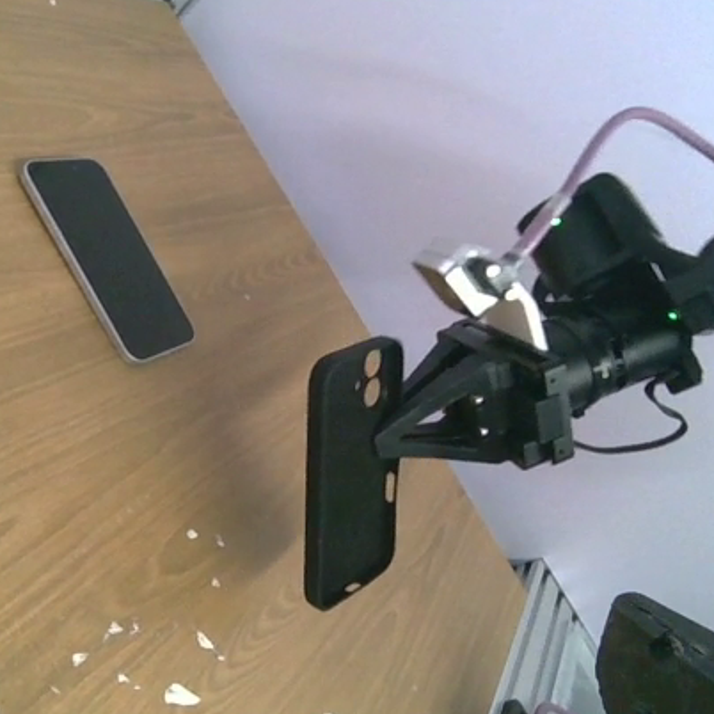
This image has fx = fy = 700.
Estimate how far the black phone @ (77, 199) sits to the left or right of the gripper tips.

4.9 inches to the left

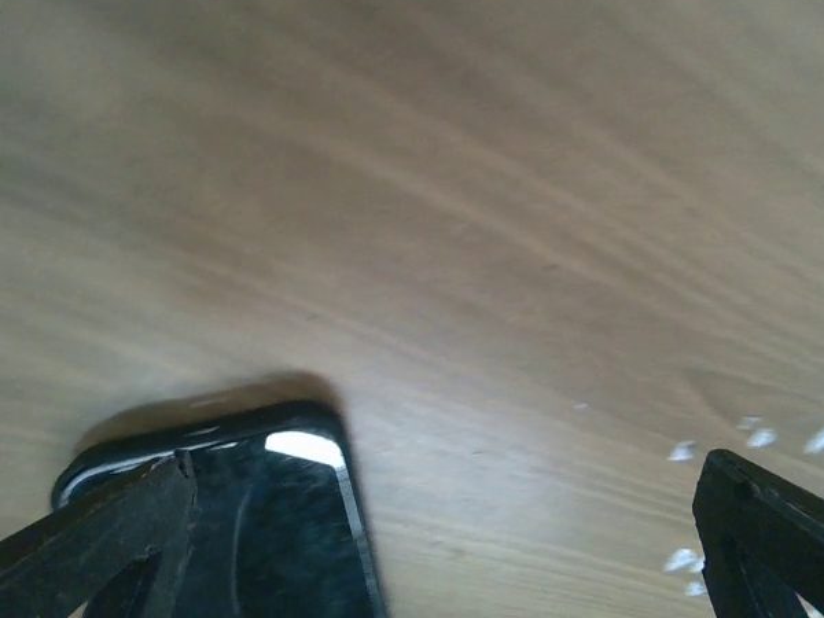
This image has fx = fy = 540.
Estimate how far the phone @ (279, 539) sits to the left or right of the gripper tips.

1.8 inches to the left

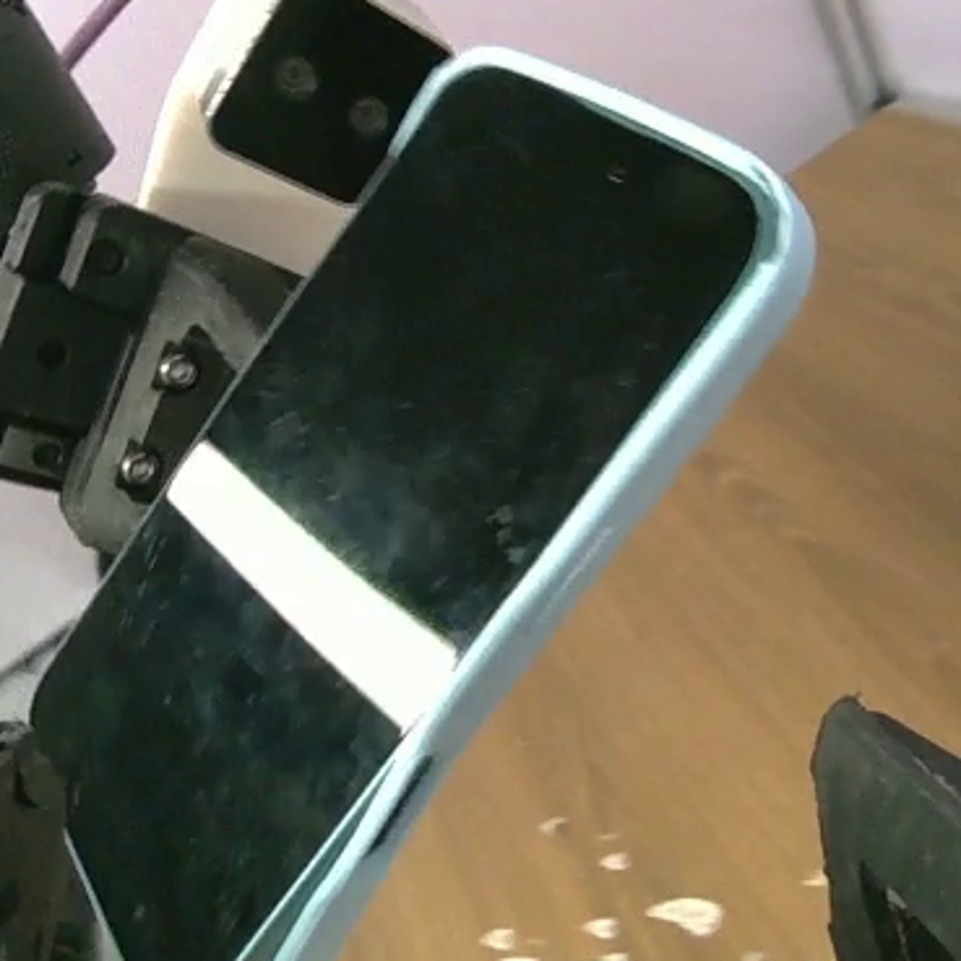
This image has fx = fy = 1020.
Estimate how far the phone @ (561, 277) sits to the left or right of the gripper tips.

0.7 inches to the right

